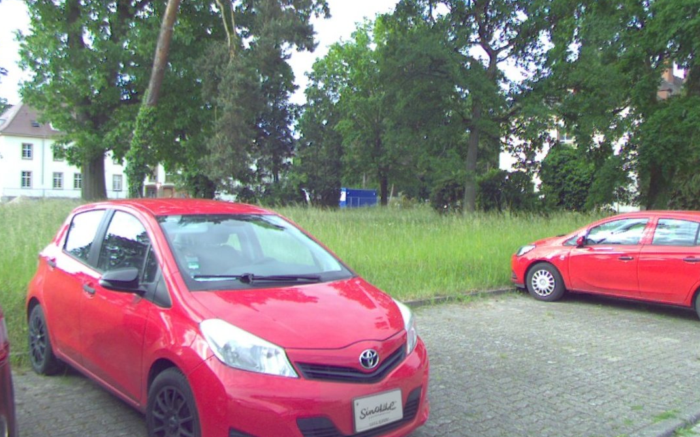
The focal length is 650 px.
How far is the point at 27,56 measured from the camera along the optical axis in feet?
94.3

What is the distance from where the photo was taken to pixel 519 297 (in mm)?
10358

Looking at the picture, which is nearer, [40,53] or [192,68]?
[192,68]

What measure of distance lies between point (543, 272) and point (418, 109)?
2352 cm

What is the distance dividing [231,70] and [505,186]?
22875 mm

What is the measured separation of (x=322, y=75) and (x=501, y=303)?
48122 mm

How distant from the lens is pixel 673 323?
8725mm

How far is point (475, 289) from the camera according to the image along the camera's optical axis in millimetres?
10399

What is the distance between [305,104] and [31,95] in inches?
1145

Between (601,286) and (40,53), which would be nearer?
(601,286)

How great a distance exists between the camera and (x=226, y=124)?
79.8 feet

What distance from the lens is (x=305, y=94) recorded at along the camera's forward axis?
5624cm

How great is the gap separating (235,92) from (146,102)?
16.0 feet

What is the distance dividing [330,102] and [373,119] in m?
4.02

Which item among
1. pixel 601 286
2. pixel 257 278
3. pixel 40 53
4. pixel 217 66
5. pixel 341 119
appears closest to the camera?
pixel 257 278

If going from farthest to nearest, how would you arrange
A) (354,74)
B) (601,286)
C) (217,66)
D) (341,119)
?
1. (341,119)
2. (354,74)
3. (217,66)
4. (601,286)

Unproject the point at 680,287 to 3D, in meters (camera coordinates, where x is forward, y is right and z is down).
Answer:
(8.99, 4.44, 0.89)

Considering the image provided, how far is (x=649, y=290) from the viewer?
9437 mm

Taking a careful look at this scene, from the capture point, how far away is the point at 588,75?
30.2 metres

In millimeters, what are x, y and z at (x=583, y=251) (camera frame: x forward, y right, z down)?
(9968, 3506, 469)

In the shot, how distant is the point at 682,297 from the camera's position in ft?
29.6

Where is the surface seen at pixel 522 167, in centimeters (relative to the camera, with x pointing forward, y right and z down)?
(4043, 1060, -300)

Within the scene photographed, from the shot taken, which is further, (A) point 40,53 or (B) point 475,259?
(A) point 40,53
